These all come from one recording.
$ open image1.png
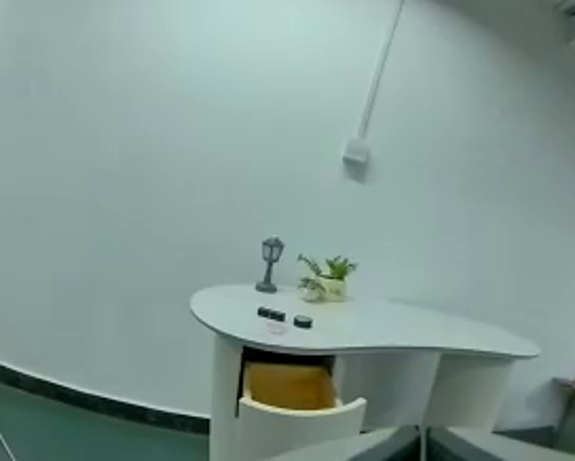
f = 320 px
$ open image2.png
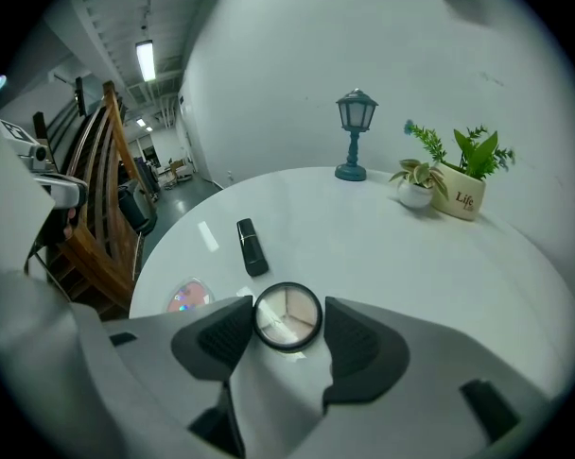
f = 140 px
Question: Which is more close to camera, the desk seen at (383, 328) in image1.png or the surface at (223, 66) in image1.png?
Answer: desk seen at (383, 328) in image1.png

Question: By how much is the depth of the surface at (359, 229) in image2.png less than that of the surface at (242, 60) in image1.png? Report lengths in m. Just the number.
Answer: 1.17

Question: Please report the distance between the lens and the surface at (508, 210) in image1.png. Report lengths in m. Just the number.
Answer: 1.30

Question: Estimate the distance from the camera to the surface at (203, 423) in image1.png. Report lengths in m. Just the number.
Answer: 1.41

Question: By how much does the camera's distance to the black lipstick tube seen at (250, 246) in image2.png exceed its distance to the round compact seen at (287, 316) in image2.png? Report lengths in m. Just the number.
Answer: 0.04

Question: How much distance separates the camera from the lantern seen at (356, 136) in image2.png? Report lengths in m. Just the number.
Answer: 0.26

